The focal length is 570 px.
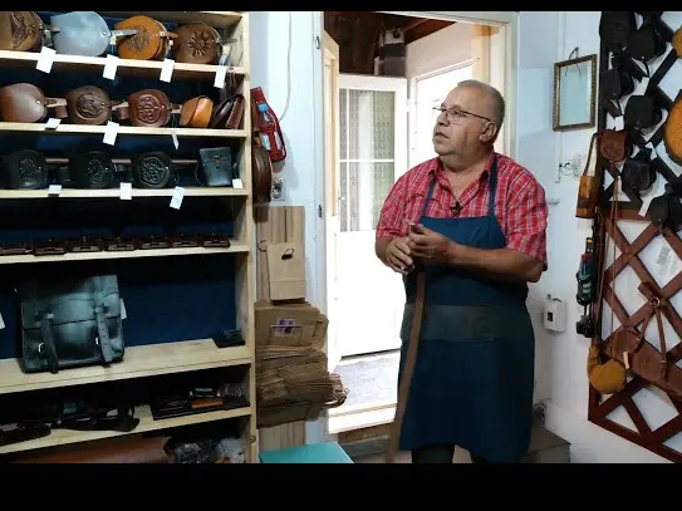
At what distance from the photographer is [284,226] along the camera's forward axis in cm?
244

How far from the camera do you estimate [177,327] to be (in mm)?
2360

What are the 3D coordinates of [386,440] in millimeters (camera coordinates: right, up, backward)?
(236, -961, -3002)

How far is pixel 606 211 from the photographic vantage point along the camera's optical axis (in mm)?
2532

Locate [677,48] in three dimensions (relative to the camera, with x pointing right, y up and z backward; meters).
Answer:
(1.27, 0.78, -2.11)

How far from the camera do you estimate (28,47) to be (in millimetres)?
1817

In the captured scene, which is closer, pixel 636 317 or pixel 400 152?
pixel 636 317

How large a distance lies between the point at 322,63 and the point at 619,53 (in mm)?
1272

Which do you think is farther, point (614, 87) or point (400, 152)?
point (400, 152)

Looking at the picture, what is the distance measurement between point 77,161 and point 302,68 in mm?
1000

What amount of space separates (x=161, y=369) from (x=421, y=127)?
2.75 meters

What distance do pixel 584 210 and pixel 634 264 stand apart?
31 cm

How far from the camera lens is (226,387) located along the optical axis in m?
2.34

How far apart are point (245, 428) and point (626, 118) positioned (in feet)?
6.60

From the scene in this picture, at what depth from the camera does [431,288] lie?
164 cm

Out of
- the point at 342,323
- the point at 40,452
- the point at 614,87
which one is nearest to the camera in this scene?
the point at 40,452

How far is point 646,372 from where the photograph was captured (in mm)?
2297

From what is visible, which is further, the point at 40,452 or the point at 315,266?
the point at 315,266

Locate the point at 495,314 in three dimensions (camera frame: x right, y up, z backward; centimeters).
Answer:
(43, -17, -160)

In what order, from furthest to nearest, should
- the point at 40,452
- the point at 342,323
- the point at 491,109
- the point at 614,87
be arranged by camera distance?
the point at 342,323, the point at 614,87, the point at 40,452, the point at 491,109

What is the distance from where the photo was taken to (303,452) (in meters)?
2.41

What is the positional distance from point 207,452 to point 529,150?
81.0 inches

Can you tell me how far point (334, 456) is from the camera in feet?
7.87
